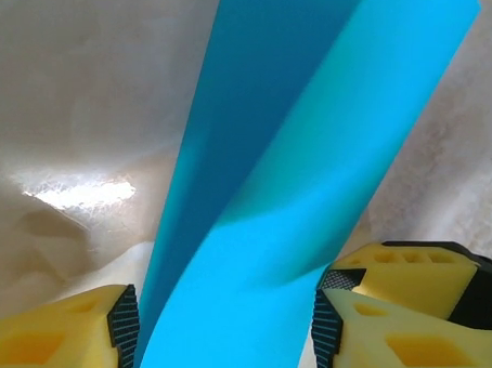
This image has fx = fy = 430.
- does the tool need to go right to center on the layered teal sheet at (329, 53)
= yep
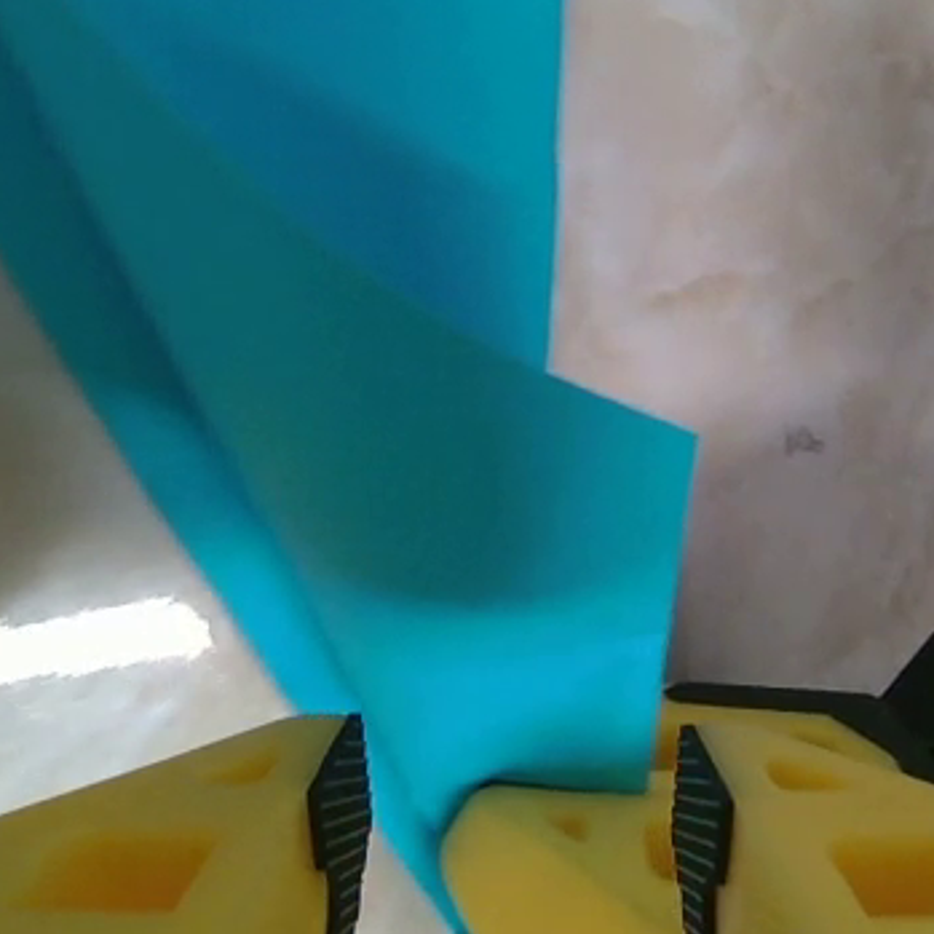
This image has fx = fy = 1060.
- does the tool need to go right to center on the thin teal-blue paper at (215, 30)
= nope
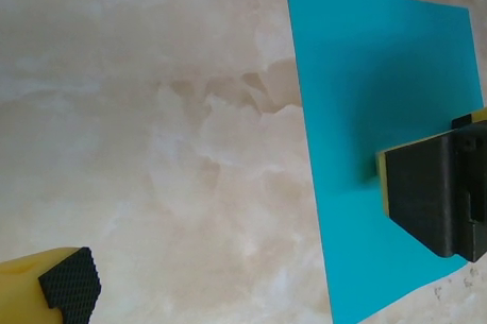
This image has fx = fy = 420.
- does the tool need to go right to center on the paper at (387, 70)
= yep
